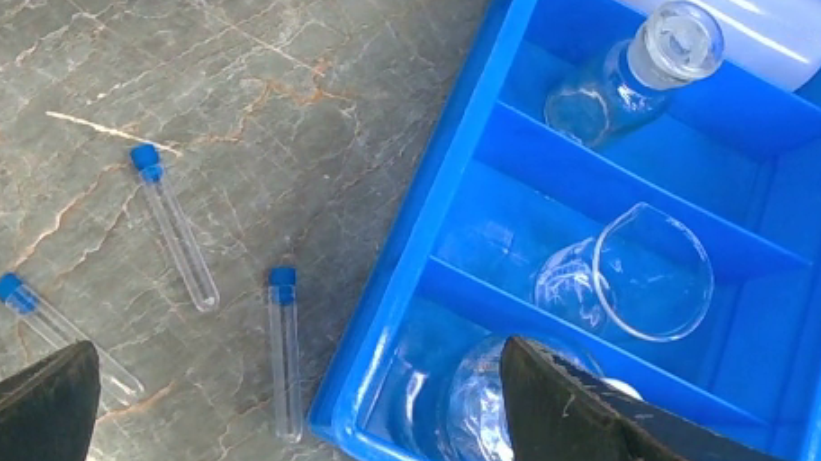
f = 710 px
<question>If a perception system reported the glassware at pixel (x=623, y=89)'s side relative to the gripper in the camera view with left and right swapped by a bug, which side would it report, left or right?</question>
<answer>left</answer>
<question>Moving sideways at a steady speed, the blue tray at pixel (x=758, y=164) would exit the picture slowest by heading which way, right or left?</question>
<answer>left</answer>
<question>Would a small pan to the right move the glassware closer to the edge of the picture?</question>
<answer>no</answer>
